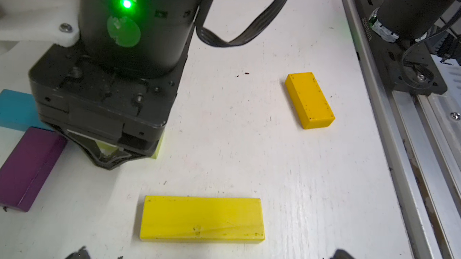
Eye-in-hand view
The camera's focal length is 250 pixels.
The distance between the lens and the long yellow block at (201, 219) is 0.18 meters.
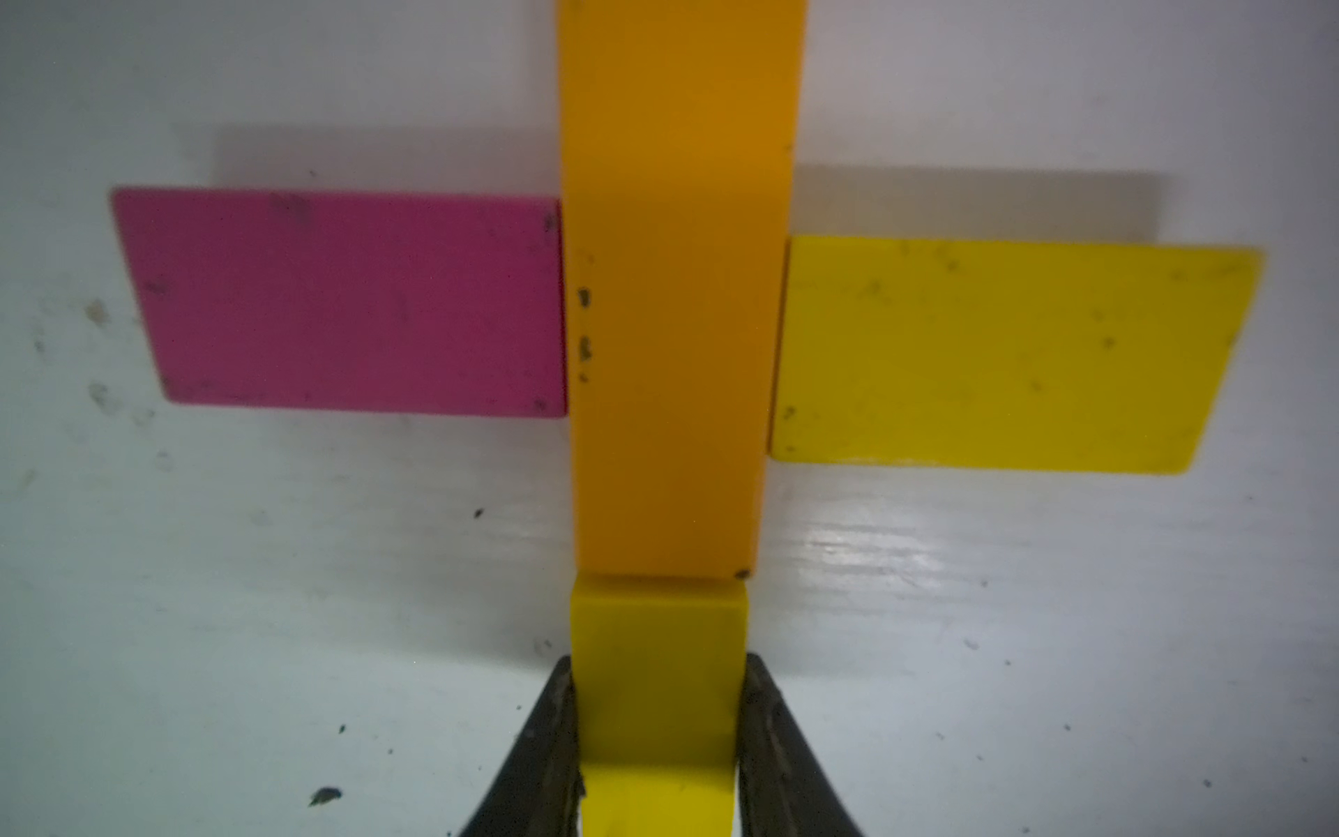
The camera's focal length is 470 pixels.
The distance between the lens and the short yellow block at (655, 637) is 0.08 meters.
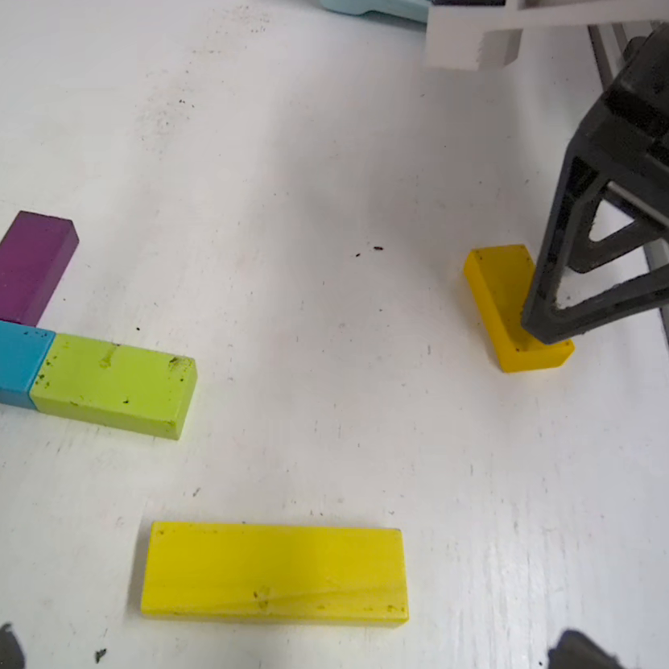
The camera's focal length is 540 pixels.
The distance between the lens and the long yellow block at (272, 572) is 0.19 meters.
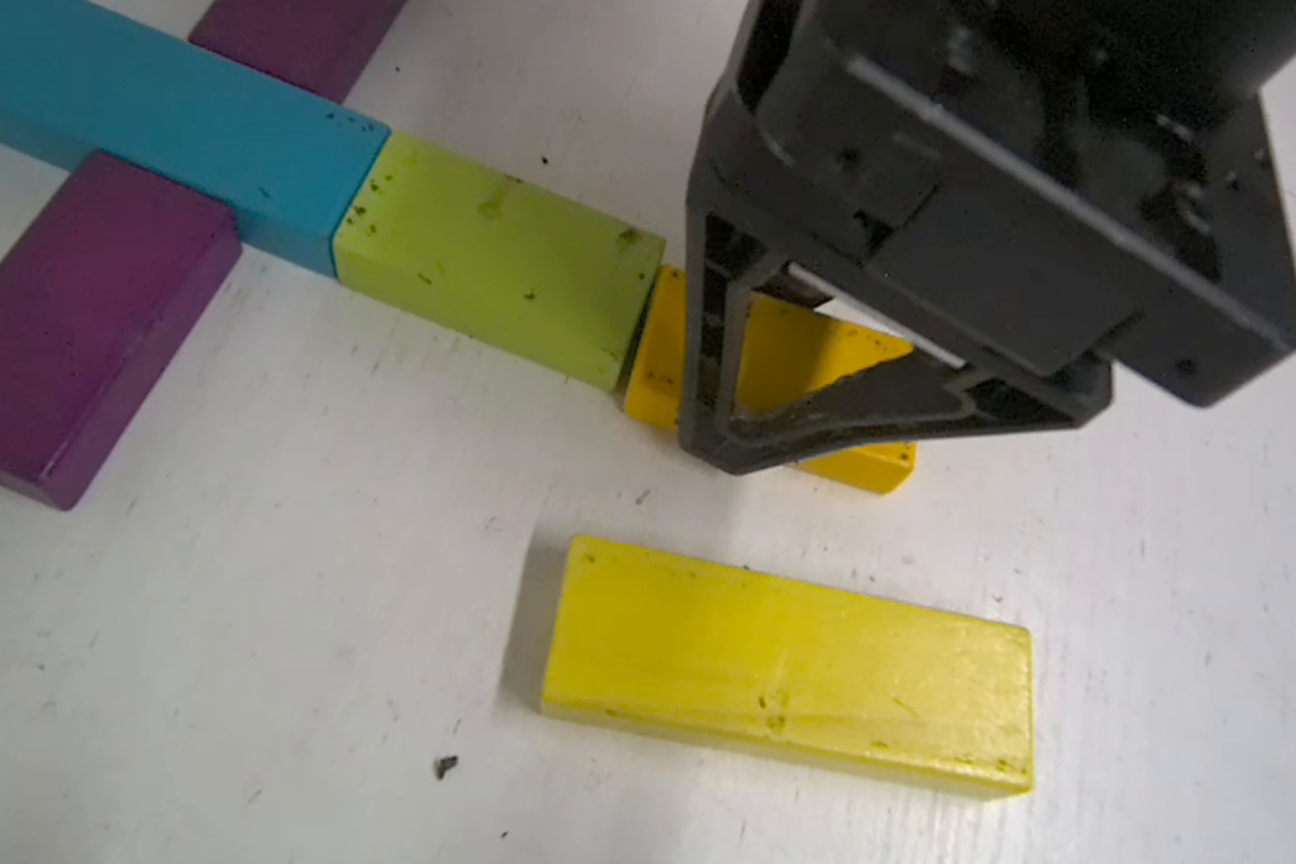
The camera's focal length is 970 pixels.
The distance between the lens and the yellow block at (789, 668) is 0.18 meters.
